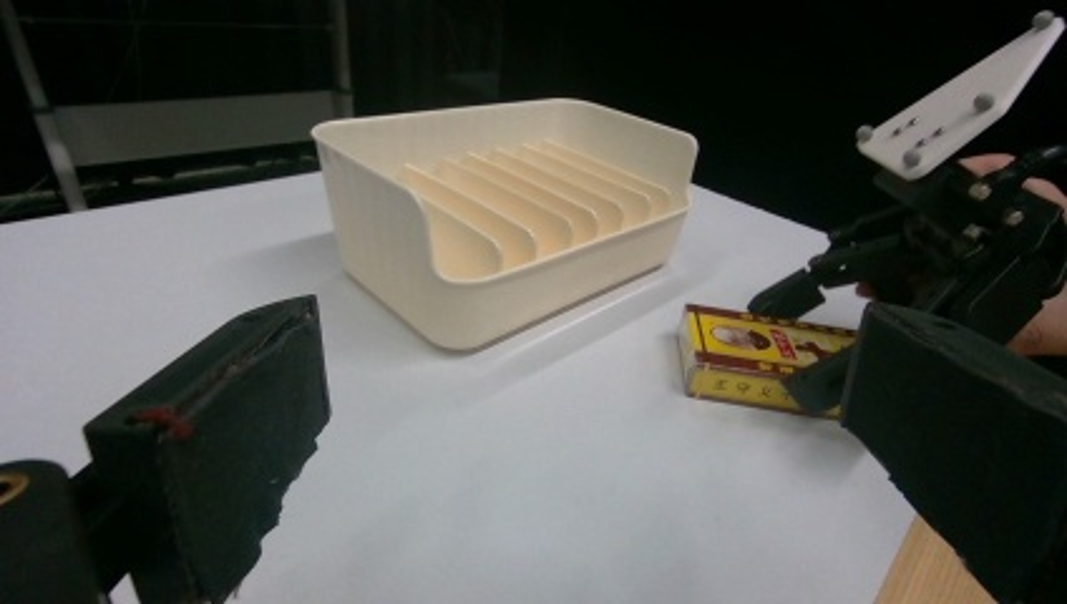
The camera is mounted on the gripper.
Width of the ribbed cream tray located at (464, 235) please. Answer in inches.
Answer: 9.5 inches
